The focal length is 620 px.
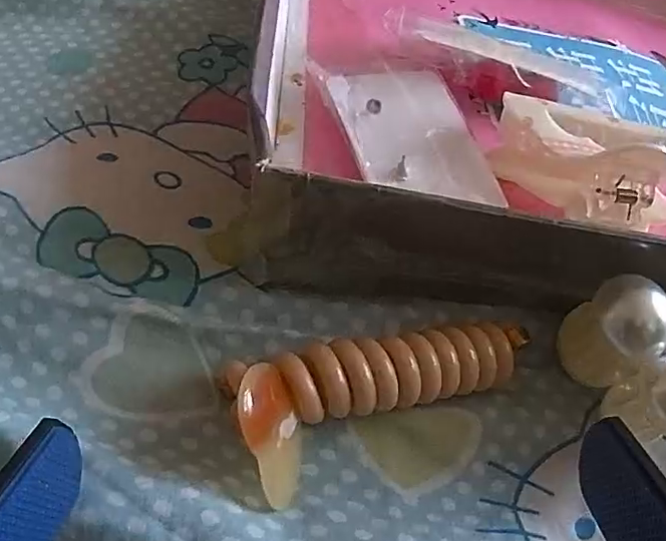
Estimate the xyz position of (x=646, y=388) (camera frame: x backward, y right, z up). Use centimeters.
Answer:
(-13.6, 7.7, -2.9)

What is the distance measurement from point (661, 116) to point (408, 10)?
12.1 cm

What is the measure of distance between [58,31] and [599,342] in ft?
0.700

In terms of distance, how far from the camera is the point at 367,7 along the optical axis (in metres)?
0.248

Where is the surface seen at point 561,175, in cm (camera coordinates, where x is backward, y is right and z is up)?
(-17.0, 6.7, 2.7)

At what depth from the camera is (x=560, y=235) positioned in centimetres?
13.5

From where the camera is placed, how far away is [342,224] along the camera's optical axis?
13.6 centimetres

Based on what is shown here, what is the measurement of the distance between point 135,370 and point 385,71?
0.414 ft

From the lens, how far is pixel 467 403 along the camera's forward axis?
150 millimetres

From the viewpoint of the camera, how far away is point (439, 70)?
0.201 meters

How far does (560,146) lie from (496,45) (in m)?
0.059

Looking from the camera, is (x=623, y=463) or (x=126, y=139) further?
(x=126, y=139)

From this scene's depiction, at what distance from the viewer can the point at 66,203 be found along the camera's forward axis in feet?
0.521

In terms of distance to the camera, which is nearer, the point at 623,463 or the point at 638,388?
the point at 623,463

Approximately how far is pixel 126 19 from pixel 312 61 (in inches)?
2.93

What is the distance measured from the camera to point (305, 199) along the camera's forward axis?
131 millimetres

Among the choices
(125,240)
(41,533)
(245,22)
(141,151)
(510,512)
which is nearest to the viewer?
(41,533)

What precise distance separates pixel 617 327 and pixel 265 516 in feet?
0.303

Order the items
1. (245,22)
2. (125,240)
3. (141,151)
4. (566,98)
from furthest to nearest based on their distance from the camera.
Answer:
(245,22)
(566,98)
(141,151)
(125,240)

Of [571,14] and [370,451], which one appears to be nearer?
[370,451]

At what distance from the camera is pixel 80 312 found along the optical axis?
0.139 meters

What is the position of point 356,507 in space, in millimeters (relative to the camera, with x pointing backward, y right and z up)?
(-126, 5, -51)

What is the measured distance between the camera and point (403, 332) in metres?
0.155
